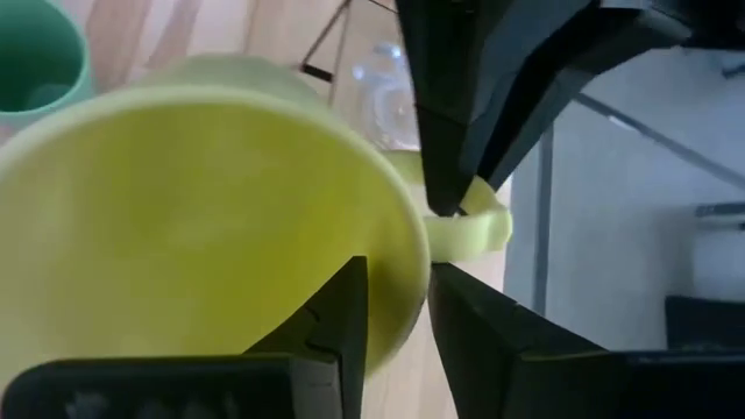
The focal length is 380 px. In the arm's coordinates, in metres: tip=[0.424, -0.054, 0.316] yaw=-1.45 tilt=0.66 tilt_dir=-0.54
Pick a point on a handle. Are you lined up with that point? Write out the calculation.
Handle: pixel (472, 234)
Spot straight below the gripper: (406, 272)
Offset right in the picture ~ 0.011 m
Offset up in the picture ~ 0.011 m
Picture right, in the arm's axes = (cos(yaw), sin(yaw)) = (cos(-1.45), sin(-1.45)) = (0.121, -0.993)
Picture up, in the arm's axes = (-sin(yaw), cos(yaw)) = (0.993, 0.121)
Move = offset right * picture right + offset up * picture up = 0.011 * (0.121, -0.993) + 0.011 * (0.993, 0.121) = (0.012, -0.010) m
New position = tip + move = (0.424, -0.054) + (0.012, -0.010) = (0.436, -0.064) m
Distance to move = sqrt(0.012**2 + (-0.010)**2) = 0.016 m
Lined up (within 0.02 m)? 0.016 < 0.02, so yes
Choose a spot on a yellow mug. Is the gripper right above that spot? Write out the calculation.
Yellow mug: pixel (198, 193)
Spot straight below the gripper: (406, 272)
Offset right in the picture ~ -0.055 m
Offset up in the picture ~ 0.025 m
Picture right, in the arm's axes = (cos(yaw), sin(yaw)) = (cos(-1.45), sin(-1.45)) = (0.121, -0.993)
Picture up, in the arm's axes = (-sin(yaw), cos(yaw)) = (0.993, 0.121)
Move = offset right * picture right + offset up * picture up = -0.055 * (0.121, -0.993) + 0.025 * (0.993, 0.121) = (0.018, 0.058) m
New position = tip + move = (0.424, -0.054) + (0.018, 0.058) = (0.442, 0.004) m
Distance to move = sqrt(0.018**2 + 0.058**2) = 0.061 m
Lined up (within 0.02 m)? 0.061 >= 0.02, so no
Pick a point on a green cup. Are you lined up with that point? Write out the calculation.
Green cup: pixel (44, 57)
Spot straight below the gripper: (406, 272)
Offset right in the picture ~ -0.167 m
Offset up in the picture ~ 0.155 m
Picture right, in the arm's axes = (cos(yaw), sin(yaw)) = (cos(-1.45), sin(-1.45)) = (0.121, -0.993)
Picture up, in the arm's axes = (-sin(yaw), cos(yaw)) = (0.993, 0.121)
Move = offset right * picture right + offset up * picture up = -0.167 * (0.121, -0.993) + 0.155 * (0.993, 0.121) = (0.134, 0.185) m
New position = tip + move = (0.424, -0.054) + (0.134, 0.185) = (0.558, 0.131) m
Distance to move = sqrt(0.134**2 + 0.185**2) = 0.228 m
Lined up (within 0.02 m)? 0.228 >= 0.02, so no
